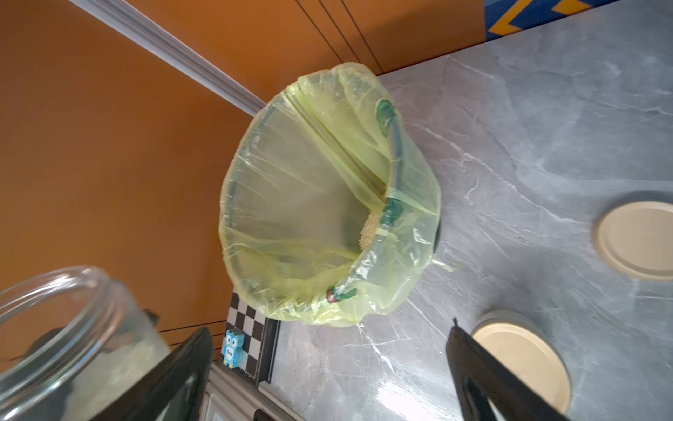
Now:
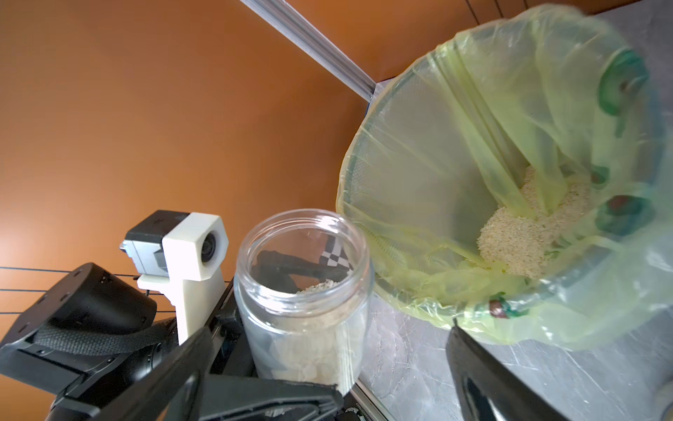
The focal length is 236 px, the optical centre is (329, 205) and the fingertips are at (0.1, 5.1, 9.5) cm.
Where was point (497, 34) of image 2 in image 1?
[322, 80]
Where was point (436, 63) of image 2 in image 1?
[289, 100]
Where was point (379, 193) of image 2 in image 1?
[262, 214]
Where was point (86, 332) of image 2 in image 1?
out of view
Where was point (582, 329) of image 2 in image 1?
[391, 296]
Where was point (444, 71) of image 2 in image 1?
[297, 106]
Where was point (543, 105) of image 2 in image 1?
[368, 133]
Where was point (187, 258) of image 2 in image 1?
out of view
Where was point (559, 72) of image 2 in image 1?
[358, 111]
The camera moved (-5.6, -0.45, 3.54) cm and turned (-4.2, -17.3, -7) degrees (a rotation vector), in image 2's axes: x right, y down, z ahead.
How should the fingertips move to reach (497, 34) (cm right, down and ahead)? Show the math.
Same point in image 1: (322, 80)
Lens distortion: small
Without the rotation = (322, 80) rotated by (4.2, 17.3, 7) degrees = (414, 55)
Disparity in x = 414 − 497 = -83 px
Pixels from centre = 414 − 329 = 85 px
Depth = (focal length × move right − pixels from centre × move ahead) / disparity = (236 × (-5.6) − 85 × 3.54) / (-83) = (-1321.6 − 300.9) / (-83) = -1622.5 / (-83) = 19.5 cm
Right of the camera ≈ 13.9 cm
Down from the camera ≈ -13.2 cm
Offset = (right, down, depth) − fingertips = (13.9, -13.2, 19.5) − (0.1, 5.1, 9.5) = (13.8, -18.3, 10.0) cm
Between the fingers? no
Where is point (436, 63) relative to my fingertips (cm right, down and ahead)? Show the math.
Same point in image 1: (289, 100)
Lens distortion: small
Without the rotation = (289, 100) rotated by (4.2, 17.3, 7) degrees = (375, 78)
Disparity in x = 375 − 436 = -61 px
Pixels from centre = 375 − 329 = 46 px
Depth = (focal length × move right − pixels from centre × move ahead) / disparity = (236 × (-5.6) − 46 × 3.54) / (-61) = (-1321.6 − 162.84) / (-61) = -1484.44 / (-61) = 24.3 cm
Right of the camera ≈ 11.0 cm
Down from the camera ≈ -13.6 cm
Offset = (right, down, depth) − fingertips = (11.0, -13.6, 24.3) − (0.1, 5.1, 9.5) = (10.9, -18.7, 14.8) cm
Between the fingers? no
